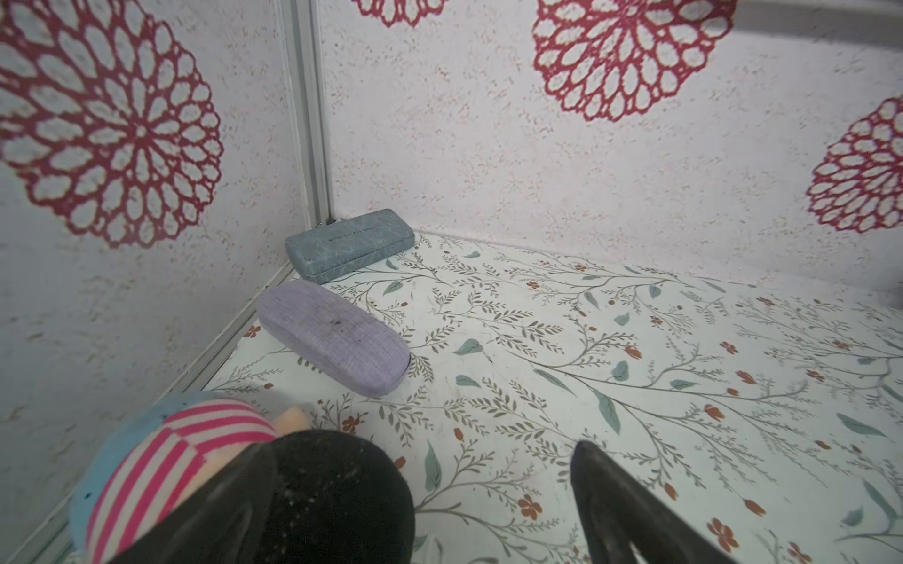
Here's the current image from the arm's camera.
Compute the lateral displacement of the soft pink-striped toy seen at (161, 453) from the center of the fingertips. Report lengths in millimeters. Left by 134 mm
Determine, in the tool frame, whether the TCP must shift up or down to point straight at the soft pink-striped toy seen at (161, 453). Down
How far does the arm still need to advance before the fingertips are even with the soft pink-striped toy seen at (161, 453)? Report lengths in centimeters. 4.1 cm
